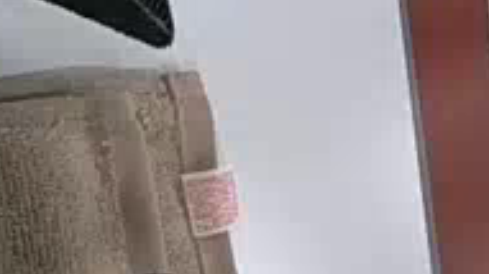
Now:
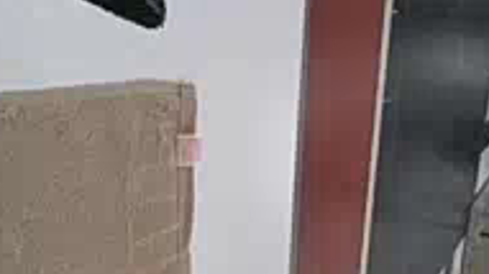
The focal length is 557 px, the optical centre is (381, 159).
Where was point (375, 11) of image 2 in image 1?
[478, 11]
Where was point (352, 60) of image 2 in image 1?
[463, 68]
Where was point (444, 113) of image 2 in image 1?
out of view
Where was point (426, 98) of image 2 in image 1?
out of view
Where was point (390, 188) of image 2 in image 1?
out of view
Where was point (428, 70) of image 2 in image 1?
out of view
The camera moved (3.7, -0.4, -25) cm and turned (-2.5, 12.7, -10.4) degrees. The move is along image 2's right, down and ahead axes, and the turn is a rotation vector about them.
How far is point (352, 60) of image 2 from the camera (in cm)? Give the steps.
Match in image 1: (463, 68)
Lens distortion: small
Corrected for the turn = (463, 68) rotated by (2.5, -12.7, 10.4) degrees = (357, 49)
Parallax in y = 49 - 60 = -11 px
Pixels from centre = 49 - 159 = -110 px
Depth = (focal length · move down - pixels from centre · move ahead) / parallax = (557 · (-0.4) - (-110) · (-25)) / (-11) = (-222.8 - 2750) / (-11) = -2972.8 / (-11) = 270.3 cm
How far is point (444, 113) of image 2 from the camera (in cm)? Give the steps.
Match in image 1: out of view, so can't triangulate
Depth ≈ 462.8 cm
